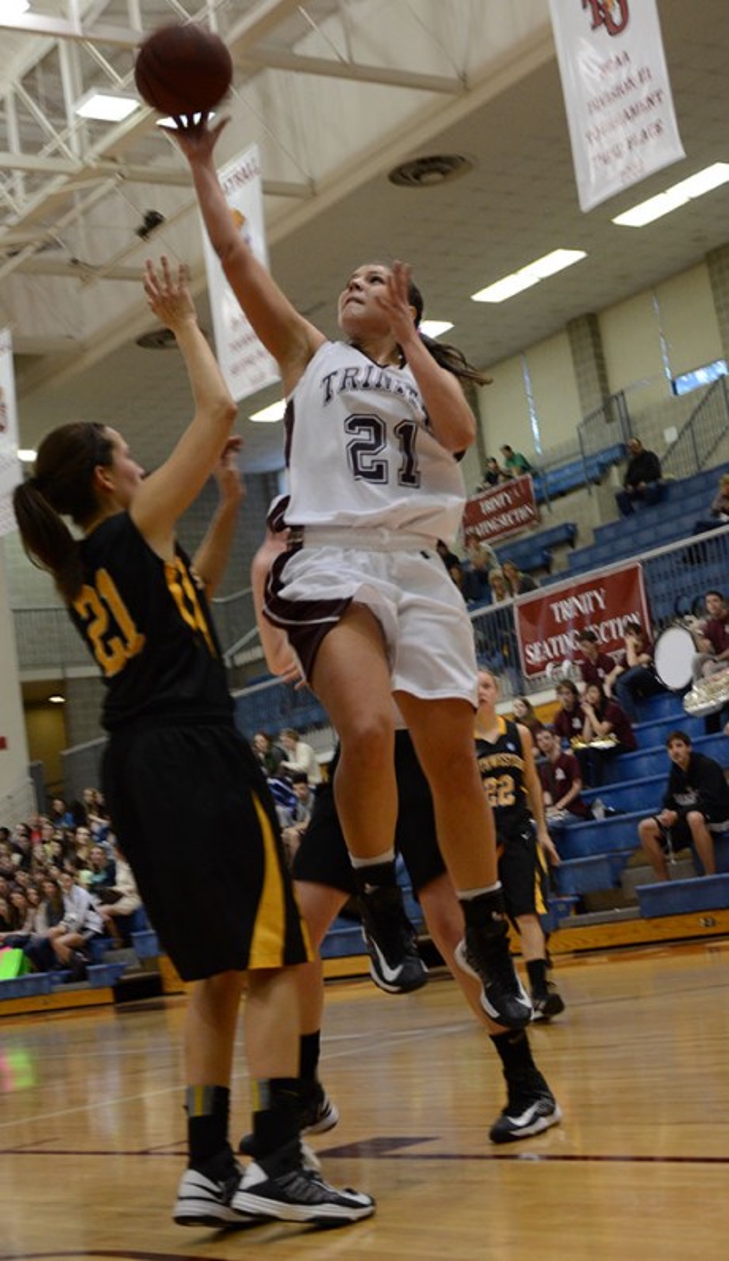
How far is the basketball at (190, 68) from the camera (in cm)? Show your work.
Opposite edges: (188, 23), (188, 125)
True size ≈ 21.4 cm
Size in pixels = 125 - 23 = 102 px
Focal length ≈ 1620 px
Depth = focal length * true size / size in pixels = 1620 * 21.4 / 102 = 339.9 cm
